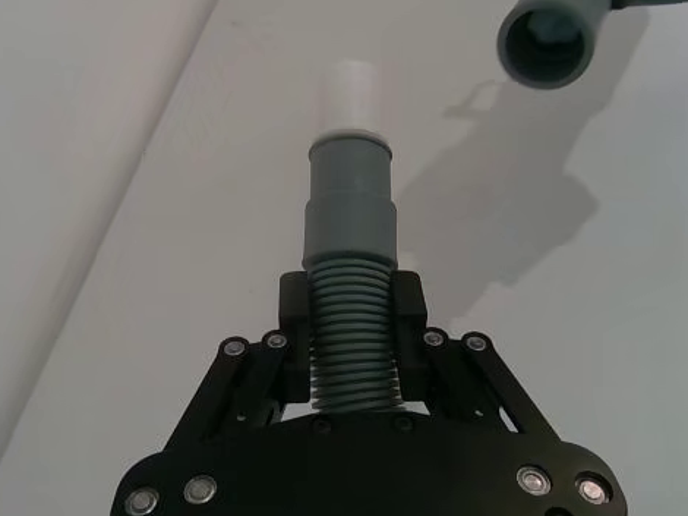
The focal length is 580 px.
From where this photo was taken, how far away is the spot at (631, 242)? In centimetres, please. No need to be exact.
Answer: It's about 30 centimetres away.
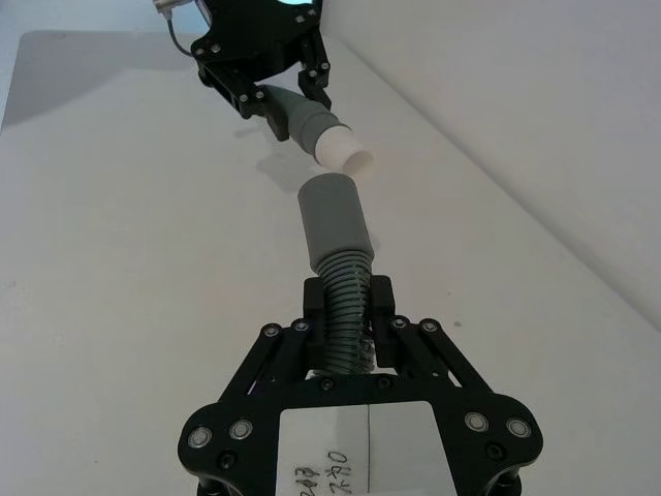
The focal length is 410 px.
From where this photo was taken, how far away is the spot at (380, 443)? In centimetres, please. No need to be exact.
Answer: It's about 10 centimetres away.
